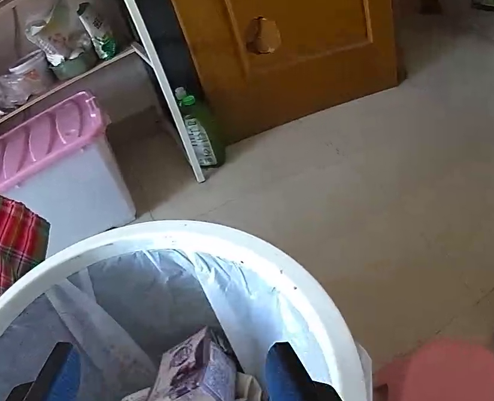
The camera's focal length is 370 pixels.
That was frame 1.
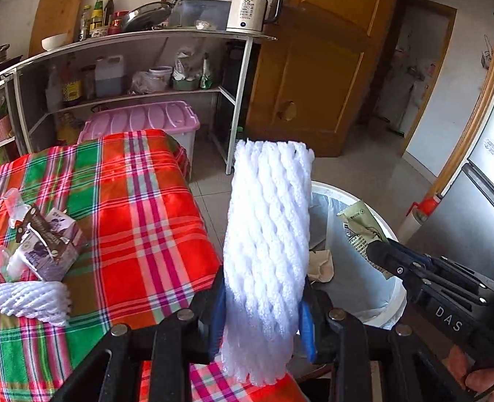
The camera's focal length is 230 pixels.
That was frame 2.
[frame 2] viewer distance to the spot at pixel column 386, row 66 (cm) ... 208
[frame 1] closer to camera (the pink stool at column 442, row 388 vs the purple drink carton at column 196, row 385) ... purple drink carton
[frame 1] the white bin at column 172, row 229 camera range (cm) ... 22
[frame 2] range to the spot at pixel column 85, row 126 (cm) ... 79
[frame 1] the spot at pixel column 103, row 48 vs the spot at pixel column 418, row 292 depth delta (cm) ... 29
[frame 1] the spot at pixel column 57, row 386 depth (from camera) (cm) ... 8
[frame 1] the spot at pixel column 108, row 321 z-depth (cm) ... 25
